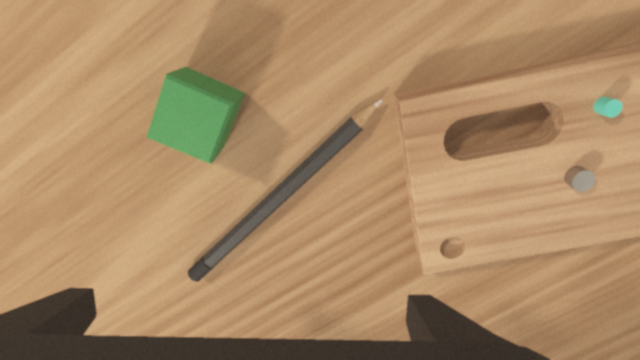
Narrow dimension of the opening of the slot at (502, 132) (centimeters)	1.9
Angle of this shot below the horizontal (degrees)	69
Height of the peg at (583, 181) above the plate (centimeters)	0.6
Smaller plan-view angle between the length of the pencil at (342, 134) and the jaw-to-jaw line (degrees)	46
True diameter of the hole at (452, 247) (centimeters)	1.2
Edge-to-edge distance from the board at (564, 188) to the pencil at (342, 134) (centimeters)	0.5
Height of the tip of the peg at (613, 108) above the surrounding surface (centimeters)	0.7
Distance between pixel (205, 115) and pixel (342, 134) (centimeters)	5.7
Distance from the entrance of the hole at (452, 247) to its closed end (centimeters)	0.5
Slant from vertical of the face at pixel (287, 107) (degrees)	90
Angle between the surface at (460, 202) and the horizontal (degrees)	0
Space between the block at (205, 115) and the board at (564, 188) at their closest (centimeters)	6.4
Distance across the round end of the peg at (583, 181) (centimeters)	0.9
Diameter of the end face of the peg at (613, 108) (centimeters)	0.7
